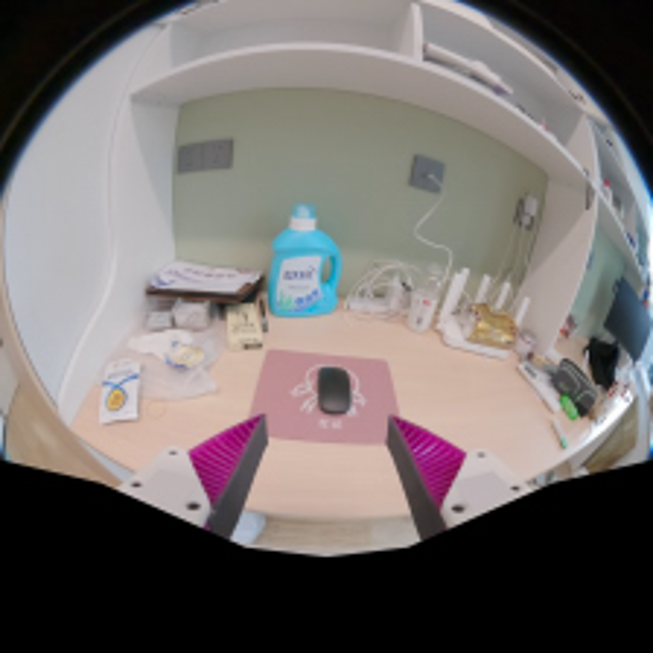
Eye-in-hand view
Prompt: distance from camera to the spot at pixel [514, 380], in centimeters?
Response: 53.0 cm

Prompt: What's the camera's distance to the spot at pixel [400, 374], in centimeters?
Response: 52.1 cm

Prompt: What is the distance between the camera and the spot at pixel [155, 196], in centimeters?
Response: 49.7 cm

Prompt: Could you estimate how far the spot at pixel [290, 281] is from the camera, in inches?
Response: 23.2 in

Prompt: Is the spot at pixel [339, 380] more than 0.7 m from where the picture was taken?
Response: No

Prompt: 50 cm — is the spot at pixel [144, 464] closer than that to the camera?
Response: Yes

